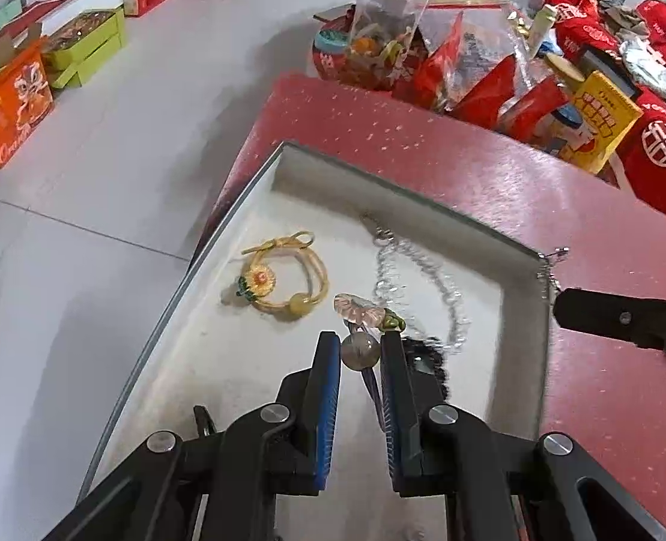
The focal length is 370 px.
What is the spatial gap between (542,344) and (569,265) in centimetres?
12.3

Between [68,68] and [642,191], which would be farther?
[642,191]

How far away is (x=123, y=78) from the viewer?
43.08 inches

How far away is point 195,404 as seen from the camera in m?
0.179

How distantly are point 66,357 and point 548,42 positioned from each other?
151.0cm

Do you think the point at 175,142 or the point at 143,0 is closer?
the point at 175,142

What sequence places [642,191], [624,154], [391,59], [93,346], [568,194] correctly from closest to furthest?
[568,194] → [391,59] → [93,346] → [642,191] → [624,154]

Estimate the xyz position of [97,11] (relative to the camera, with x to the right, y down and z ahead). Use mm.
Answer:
(-1028, -1057, 1033)

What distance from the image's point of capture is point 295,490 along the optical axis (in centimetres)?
6.9

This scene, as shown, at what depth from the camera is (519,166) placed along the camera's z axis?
0.336m

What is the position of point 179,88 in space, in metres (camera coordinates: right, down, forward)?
(-0.552, -0.627, 1.111)

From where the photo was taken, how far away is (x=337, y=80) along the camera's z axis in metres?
0.666

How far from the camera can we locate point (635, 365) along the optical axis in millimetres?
246

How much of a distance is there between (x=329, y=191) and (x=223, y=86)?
1145 mm

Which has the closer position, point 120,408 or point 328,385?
point 328,385

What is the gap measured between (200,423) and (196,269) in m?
0.079

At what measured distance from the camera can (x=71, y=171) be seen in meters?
0.868

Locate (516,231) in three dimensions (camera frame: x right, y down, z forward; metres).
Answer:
(0.158, -0.032, 0.291)

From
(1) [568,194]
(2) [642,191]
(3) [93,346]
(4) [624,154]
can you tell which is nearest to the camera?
(1) [568,194]

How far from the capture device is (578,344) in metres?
0.246

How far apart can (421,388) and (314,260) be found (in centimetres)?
14.6

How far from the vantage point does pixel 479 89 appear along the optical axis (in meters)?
0.527

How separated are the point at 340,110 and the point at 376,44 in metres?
0.381
